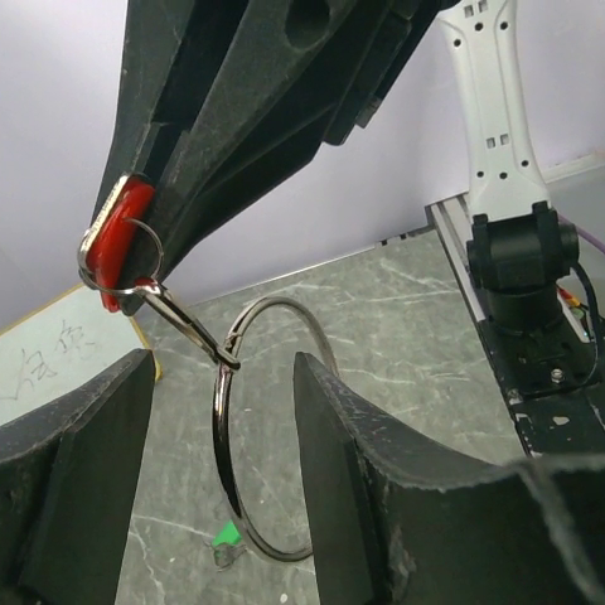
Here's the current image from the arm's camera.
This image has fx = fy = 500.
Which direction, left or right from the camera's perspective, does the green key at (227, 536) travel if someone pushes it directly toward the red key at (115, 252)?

Left.

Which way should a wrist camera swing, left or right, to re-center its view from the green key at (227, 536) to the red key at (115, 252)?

Left.

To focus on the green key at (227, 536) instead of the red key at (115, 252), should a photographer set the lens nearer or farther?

Farther.

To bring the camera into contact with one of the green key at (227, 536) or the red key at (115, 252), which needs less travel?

The red key.

